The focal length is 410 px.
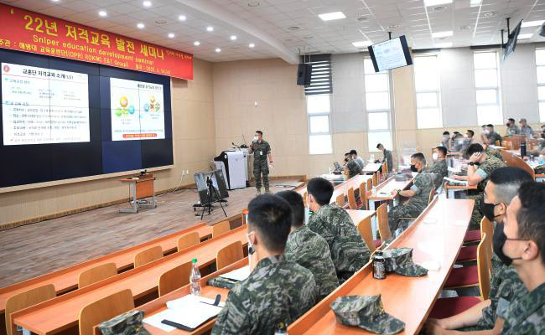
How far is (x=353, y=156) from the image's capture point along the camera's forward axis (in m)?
10.4

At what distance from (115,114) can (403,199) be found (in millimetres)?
6824

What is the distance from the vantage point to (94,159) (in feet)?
30.1

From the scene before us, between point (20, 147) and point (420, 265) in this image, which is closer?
point (420, 265)

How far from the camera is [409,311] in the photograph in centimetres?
209

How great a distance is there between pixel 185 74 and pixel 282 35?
310cm

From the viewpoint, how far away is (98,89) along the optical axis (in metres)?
9.25

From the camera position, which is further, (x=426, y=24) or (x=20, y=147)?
(x=426, y=24)

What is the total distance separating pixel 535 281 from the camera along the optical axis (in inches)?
50.8

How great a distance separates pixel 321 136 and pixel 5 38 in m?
9.35

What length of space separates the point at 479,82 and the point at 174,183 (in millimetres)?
10655

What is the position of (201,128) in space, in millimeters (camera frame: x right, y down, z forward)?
(-2288, -1259, 13250)

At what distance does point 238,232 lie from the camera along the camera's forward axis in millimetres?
4375

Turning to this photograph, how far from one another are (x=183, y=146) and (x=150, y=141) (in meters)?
1.60

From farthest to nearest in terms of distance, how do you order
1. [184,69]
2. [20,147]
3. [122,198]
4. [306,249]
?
[184,69], [122,198], [20,147], [306,249]

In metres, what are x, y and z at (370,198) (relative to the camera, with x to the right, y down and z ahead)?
(1.39, 0.44, 5.85)

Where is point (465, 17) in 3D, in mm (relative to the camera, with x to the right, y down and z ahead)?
(4710, -3668, 10000)

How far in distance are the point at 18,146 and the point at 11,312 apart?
5920 mm

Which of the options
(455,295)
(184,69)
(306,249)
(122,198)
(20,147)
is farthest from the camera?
(184,69)

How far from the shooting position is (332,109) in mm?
13789

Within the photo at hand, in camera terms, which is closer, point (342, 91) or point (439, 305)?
point (439, 305)

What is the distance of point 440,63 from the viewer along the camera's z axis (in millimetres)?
14000

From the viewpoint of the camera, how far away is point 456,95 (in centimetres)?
1398
